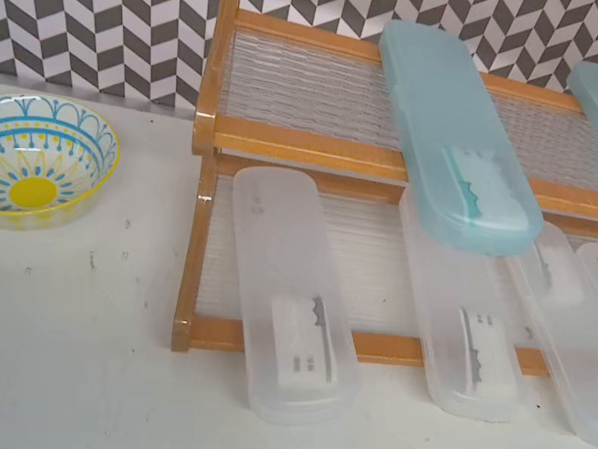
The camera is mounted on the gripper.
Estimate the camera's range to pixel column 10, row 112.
Around 0.440 meters.
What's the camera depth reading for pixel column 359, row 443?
Around 0.368 meters.
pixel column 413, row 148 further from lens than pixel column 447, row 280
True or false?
False.
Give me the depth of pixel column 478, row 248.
Around 0.271 meters.
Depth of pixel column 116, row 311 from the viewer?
Around 0.390 meters.
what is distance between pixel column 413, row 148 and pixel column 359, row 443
Around 0.202 meters.
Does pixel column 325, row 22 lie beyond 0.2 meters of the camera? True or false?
True.
